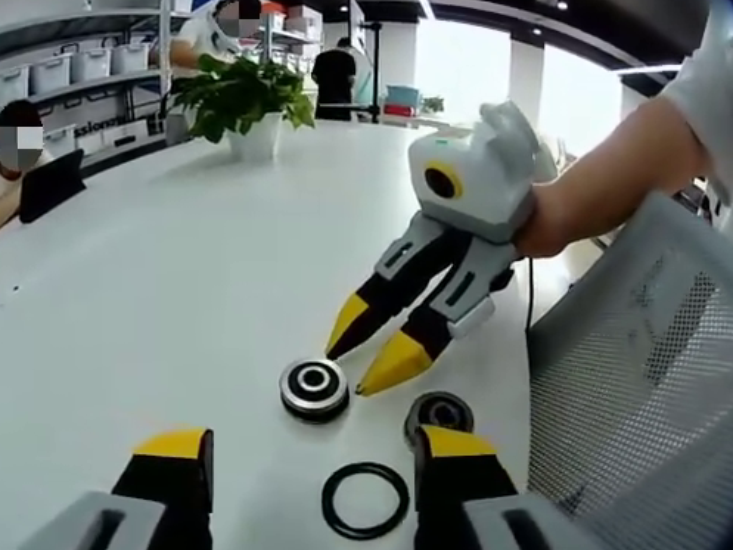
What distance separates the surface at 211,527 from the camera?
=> 10.7 cm
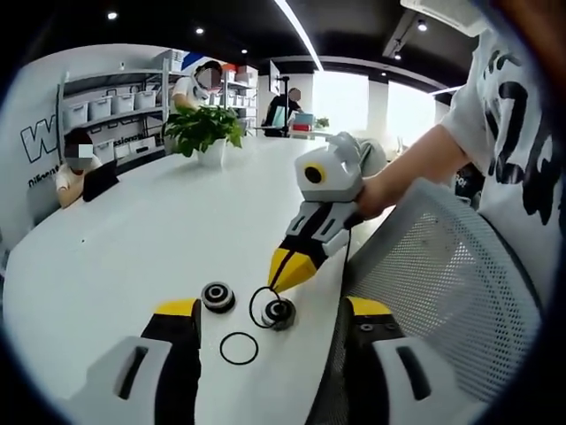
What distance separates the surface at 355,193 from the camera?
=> 20.6 cm
